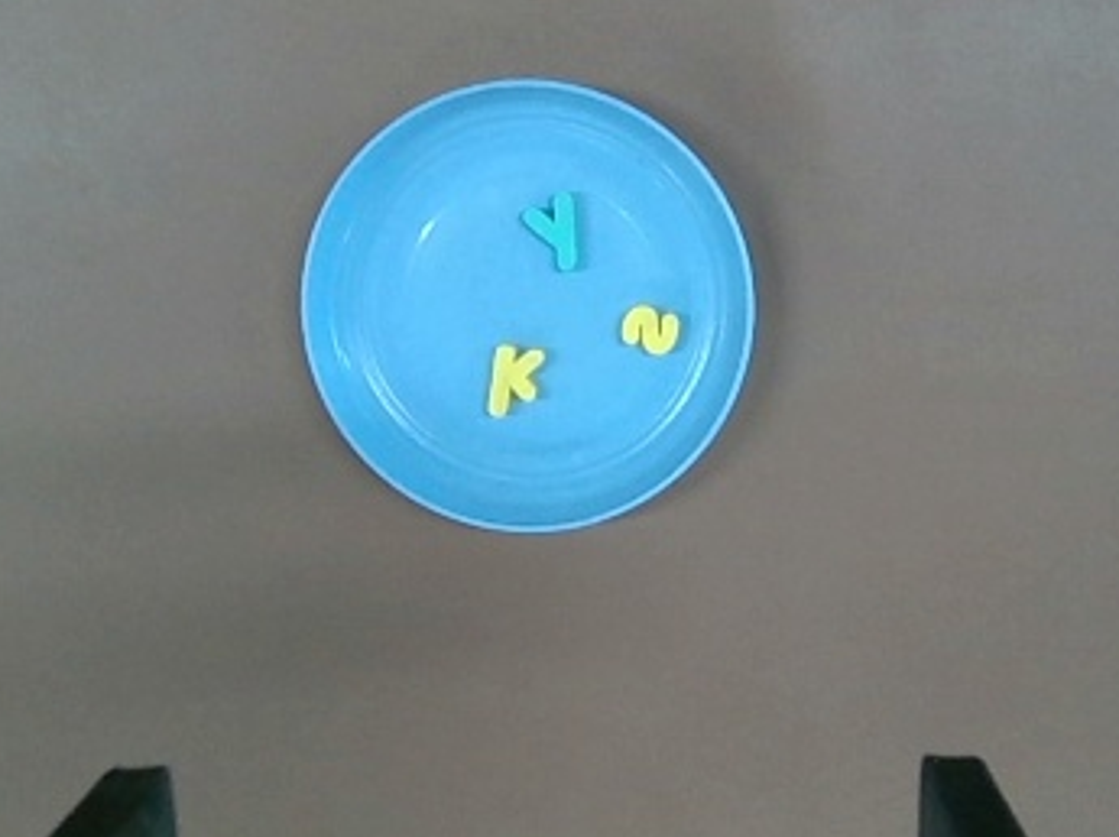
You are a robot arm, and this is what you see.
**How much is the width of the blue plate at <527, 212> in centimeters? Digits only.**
19.7

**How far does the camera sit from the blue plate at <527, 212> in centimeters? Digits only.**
56.0

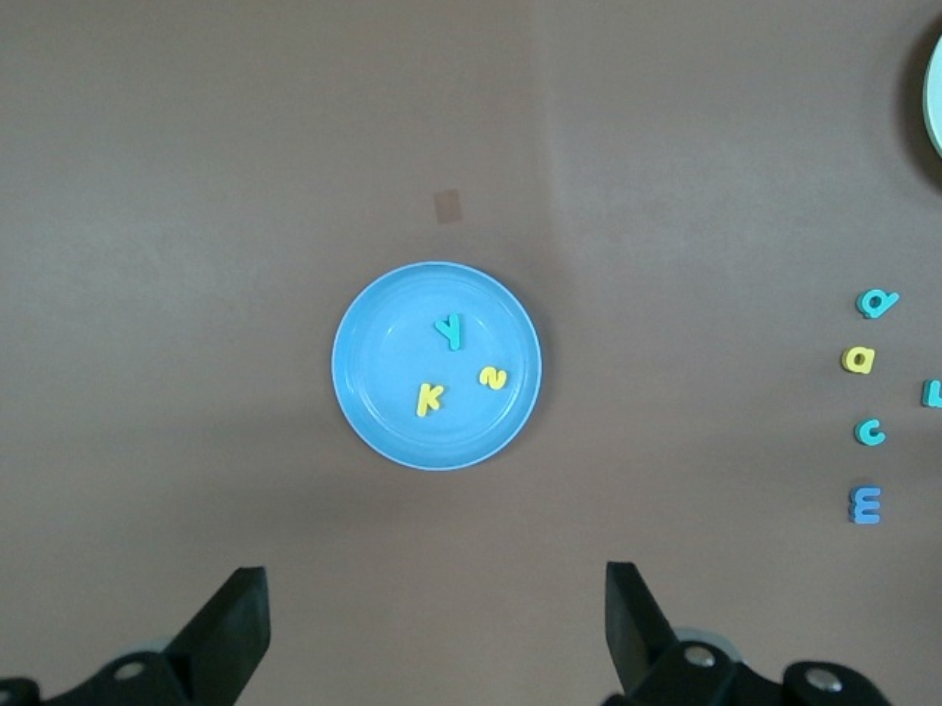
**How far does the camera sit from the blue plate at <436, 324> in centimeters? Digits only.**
54.9

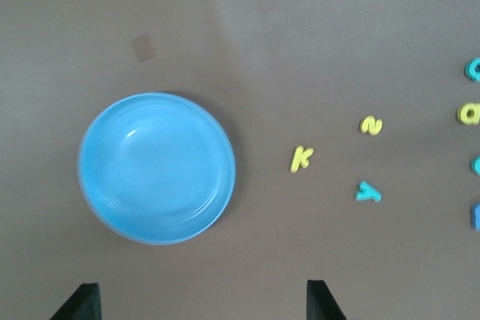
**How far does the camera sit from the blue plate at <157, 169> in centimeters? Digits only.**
46.2

